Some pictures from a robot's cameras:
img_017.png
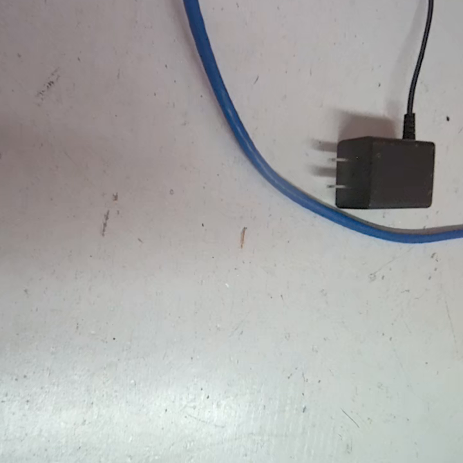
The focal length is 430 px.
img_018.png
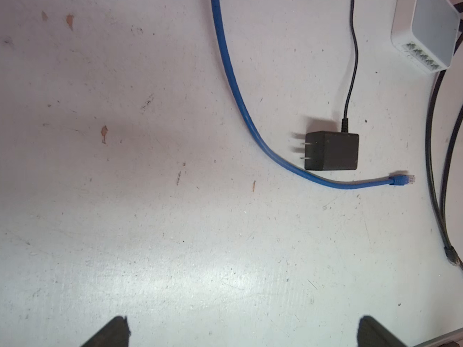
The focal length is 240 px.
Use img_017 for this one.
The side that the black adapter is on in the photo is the right.
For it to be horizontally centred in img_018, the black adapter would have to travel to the left.
